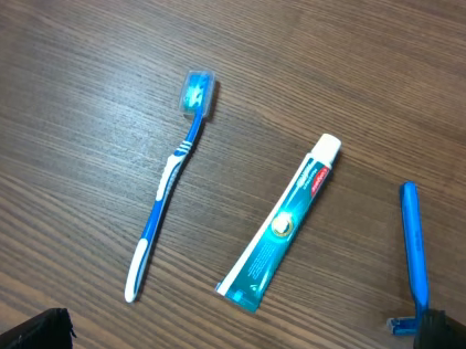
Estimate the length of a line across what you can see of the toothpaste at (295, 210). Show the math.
True span ~ 14.1 cm
Endpoints: (234, 301), (340, 144)
Span in the image = sqrt((340 - 234)**2 + (301 - 144)**2) = 189 px
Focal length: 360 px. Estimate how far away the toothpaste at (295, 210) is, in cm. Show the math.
Depth = focal length * true span / span in the image = 360 * 14.1 / 189 = 26.9 cm
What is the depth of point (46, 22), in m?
0.295
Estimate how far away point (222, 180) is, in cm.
28.2
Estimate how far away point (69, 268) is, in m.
0.277
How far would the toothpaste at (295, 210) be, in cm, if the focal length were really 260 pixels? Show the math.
Depth = focal length * true span / span in the image = 260 * 14.1 / 189 = 19.4 cm
